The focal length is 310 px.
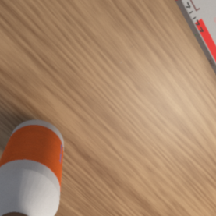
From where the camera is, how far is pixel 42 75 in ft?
1.09

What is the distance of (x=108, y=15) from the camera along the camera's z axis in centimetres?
32.0

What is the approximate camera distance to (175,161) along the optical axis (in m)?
0.39

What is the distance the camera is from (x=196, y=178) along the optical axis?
0.40 metres

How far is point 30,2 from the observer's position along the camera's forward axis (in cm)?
30.8
